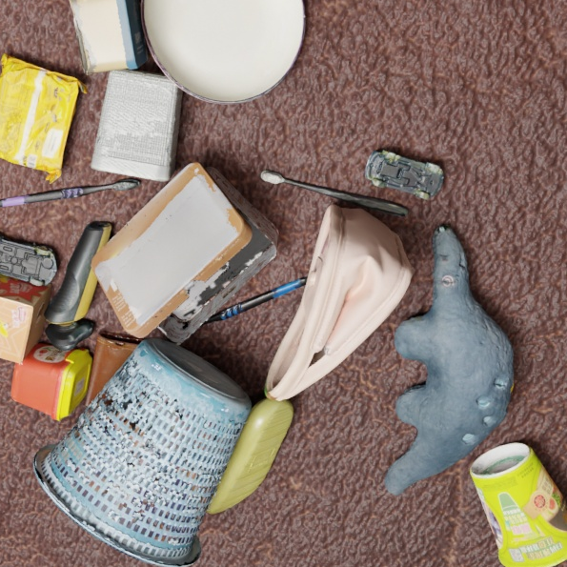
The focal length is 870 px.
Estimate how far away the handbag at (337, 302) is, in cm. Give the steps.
Opposite edges: (357, 208), (289, 398)
Physical span across the view ≈ 22.9 cm
Span in the image = √((357 − 289)² + (398 − 208)²) = 202 px
Depth = focal length × physical span ÷ span in the image = 870 × 22.9 ÷ 202 = 98.6 cm
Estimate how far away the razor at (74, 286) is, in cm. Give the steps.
Opposite edges: (91, 222), (68, 351)
Physical span across the view ≈ 16.2 cm
Span in the image = √((91 − 68)² + (351 − 222)²) = 131 px
Depth = focal length × physical span ÷ span in the image = 870 × 16.2 ÷ 131 = 107.6 cm
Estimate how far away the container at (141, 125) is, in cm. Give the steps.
Opposite edges: (149, 73), (130, 176)
Physical span across the view ≈ 12.1 cm
Span in the image = √((149 − 130)² + (176 − 73)²) = 105 px
Depth = focal length × physical span ÷ span in the image = 870 × 12.1 ÷ 105 = 100.3 cm
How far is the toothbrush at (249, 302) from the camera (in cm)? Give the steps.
Opposite edges: (204, 322), (306, 280)
Physical span across the view ≈ 13.8 cm
Span in the image = √((306 − 204)² + (322 − 280)²) = 110 px
Depth = focal length × physical span ÷ span in the image = 870 × 13.8 ÷ 110 = 109.1 cm
